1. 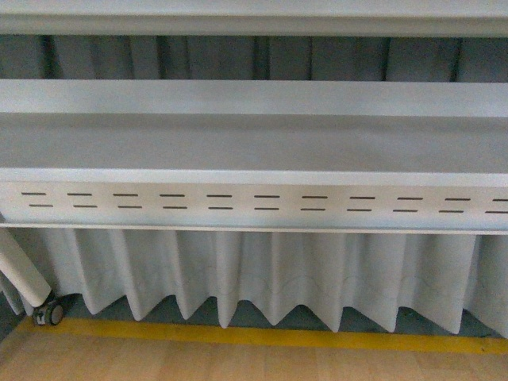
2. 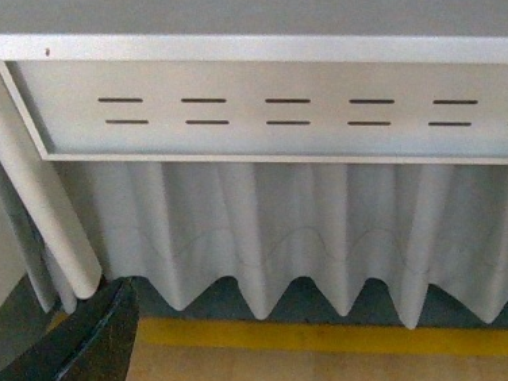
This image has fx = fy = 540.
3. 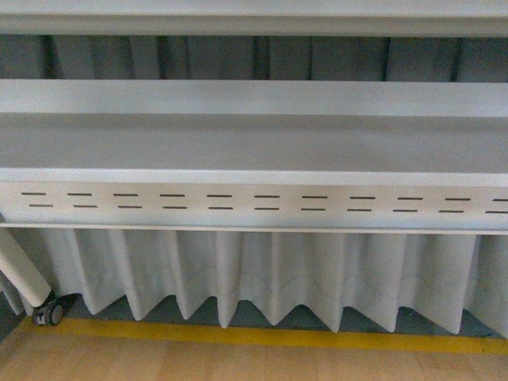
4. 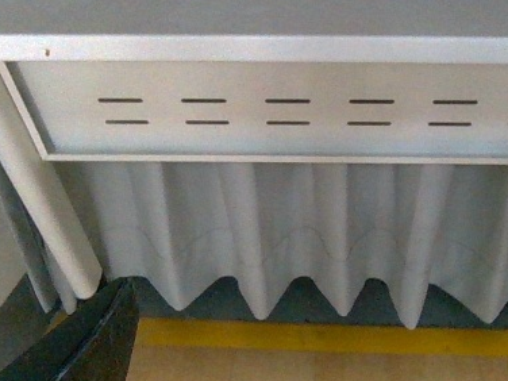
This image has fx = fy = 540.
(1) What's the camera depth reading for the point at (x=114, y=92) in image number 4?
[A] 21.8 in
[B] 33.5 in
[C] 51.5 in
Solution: [A] 21.8 in
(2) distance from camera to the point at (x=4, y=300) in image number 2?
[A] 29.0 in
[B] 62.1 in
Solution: [A] 29.0 in
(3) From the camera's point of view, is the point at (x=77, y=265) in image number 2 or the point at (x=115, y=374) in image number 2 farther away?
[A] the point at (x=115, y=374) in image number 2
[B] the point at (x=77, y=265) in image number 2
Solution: [B] the point at (x=77, y=265) in image number 2
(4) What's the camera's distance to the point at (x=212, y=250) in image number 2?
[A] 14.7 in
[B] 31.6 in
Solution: [B] 31.6 in
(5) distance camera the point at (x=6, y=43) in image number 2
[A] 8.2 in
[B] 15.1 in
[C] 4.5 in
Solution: [B] 15.1 in
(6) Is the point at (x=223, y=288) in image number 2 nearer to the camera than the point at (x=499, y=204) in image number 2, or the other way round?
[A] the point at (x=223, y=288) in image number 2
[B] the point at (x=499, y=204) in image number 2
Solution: [B] the point at (x=499, y=204) in image number 2
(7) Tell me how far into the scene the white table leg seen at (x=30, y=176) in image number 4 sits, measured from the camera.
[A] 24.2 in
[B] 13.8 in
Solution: [A] 24.2 in
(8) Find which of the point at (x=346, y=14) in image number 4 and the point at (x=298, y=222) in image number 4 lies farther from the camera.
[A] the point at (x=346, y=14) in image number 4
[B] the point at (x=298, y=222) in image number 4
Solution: [B] the point at (x=298, y=222) in image number 4
